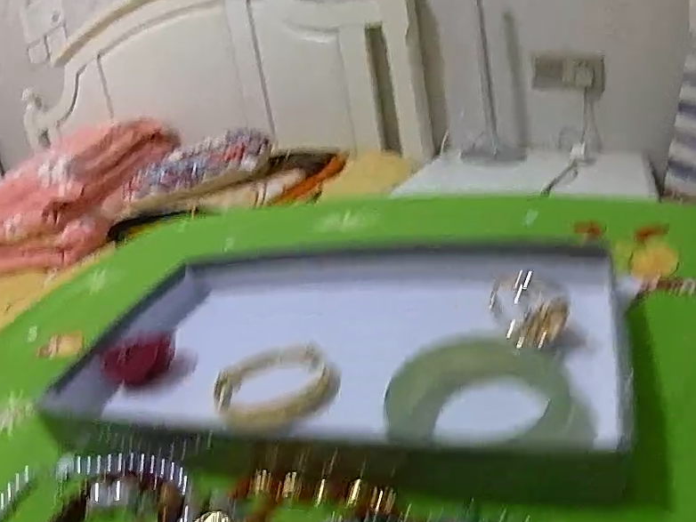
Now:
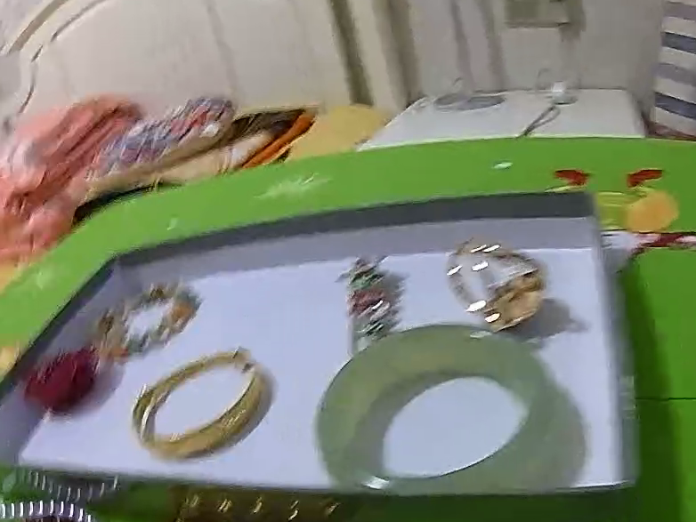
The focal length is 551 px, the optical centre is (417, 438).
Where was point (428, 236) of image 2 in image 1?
[468, 269]
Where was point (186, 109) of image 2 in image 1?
[226, 141]
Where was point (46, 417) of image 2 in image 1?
[120, 389]
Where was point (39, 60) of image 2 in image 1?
[83, 76]
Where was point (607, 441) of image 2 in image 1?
[613, 426]
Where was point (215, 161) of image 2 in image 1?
[250, 194]
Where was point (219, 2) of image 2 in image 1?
[264, 39]
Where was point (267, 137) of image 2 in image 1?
[300, 175]
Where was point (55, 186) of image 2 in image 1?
[92, 201]
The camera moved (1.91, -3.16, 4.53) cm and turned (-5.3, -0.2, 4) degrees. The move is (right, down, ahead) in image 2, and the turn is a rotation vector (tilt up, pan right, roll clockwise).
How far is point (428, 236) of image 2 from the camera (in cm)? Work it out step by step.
In image 1: (468, 269)
Lens distortion: too large to triangulate
Depth ≈ 26.3 cm
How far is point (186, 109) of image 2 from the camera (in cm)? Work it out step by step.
In image 1: (226, 141)
Lens distortion: too large to triangulate
Depth ≈ 99.2 cm
